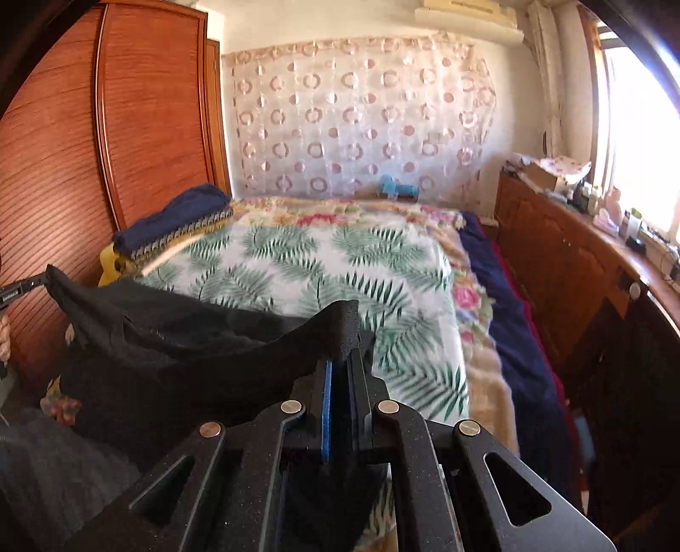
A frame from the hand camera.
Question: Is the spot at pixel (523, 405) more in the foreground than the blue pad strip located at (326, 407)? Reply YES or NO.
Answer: NO.

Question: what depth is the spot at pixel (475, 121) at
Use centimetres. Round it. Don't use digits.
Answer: One hundred fifty-two centimetres.

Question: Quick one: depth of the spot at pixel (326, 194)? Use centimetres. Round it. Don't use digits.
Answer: Two hundred sixteen centimetres.

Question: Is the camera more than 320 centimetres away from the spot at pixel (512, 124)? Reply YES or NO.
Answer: NO.

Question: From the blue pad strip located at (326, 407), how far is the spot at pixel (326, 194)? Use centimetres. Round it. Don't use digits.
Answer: Two hundred twenty-six centimetres.

